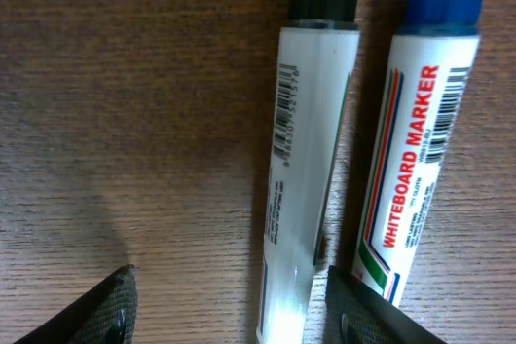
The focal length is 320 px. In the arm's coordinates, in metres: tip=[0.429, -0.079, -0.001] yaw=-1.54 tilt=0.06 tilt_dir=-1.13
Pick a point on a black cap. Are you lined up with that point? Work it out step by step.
Black cap: at (337, 9)
Where the gripper would land: (232, 267)
Gap right in the image ≈ 0.019 m
Gap up in the image ≈ 0.073 m
Image right, in the arm's axes = (cos(yaw), sin(yaw)) = (cos(-1.54), sin(-1.54)) = (0.031, -1.000)
Image up, in the arm's axes = (-sin(yaw), cos(yaw)) = (1.000, 0.031)
Move = gap right × image right + gap up × image up = 0.019 × (0.031, -1.000) + 0.073 × (1.000, 0.031) = (0.074, -0.017) m
Target = tip + move = (0.429, -0.079) + (0.074, -0.017) = (0.503, -0.096) m
Length of the move = √(0.074² + (-0.017)²) = 0.076 m
Lined up (within 0.02 m)? 0.076 ≥ 0.02, so no
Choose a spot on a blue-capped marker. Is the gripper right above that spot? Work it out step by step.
Blue-capped marker: at (434, 47)
Where the gripper would land: (232, 267)
Gap right in the image ≈ 0.039 m
Gap up in the image ≈ 0.067 m
Image right, in the arm's axes = (cos(yaw), sin(yaw)) = (cos(-1.54), sin(-1.54)) = (0.031, -1.000)
Image up, in the arm's axes = (-sin(yaw), cos(yaw)) = (1.000, 0.031)
Move = gap right × image right + gap up × image up = 0.039 × (0.031, -1.000) + 0.067 × (1.000, 0.031) = (0.068, -0.037) m
Target = tip + move = (0.429, -0.079) + (0.068, -0.037) = (0.497, -0.116) m
Length of the move = √(0.068² + (-0.037)²) = 0.077 m
Lined up (within 0.02 m)? 0.077 ≥ 0.02, so no
